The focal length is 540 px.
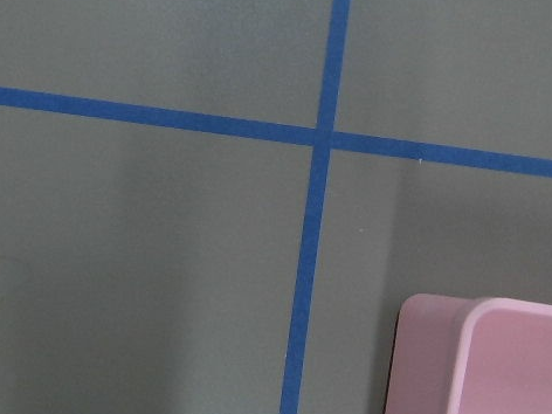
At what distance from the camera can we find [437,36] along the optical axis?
31.7 centimetres

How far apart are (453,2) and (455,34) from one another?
0.018 metres

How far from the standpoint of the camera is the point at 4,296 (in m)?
0.291

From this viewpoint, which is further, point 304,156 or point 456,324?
point 304,156

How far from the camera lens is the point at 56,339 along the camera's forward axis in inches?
11.53

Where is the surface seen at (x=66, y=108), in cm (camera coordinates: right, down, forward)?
(-11.7, -5.5, 29.7)

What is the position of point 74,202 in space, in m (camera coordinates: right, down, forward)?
(-0.113, -0.002, 0.296)

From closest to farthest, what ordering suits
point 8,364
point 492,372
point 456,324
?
point 456,324 < point 8,364 < point 492,372

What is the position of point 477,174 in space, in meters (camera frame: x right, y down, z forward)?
(0.114, -0.018, 0.317)

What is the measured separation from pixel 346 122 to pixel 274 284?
0.330 ft

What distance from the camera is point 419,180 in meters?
0.313

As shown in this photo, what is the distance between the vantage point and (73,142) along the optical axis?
29.7cm

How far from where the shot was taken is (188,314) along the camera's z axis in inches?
11.80

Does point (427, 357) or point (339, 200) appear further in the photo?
point (339, 200)

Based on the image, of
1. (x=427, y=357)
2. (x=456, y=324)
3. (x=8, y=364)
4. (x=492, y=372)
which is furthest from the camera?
(x=492, y=372)

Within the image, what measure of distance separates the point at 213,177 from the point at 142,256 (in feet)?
0.197

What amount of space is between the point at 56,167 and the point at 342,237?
16.5cm

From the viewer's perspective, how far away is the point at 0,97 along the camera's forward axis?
294 millimetres

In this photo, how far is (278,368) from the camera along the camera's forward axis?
30.3 centimetres

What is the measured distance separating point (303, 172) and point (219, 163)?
0.048 m

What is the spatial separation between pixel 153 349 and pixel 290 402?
83 millimetres

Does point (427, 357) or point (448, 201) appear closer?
point (427, 357)

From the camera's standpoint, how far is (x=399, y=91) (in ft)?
1.031
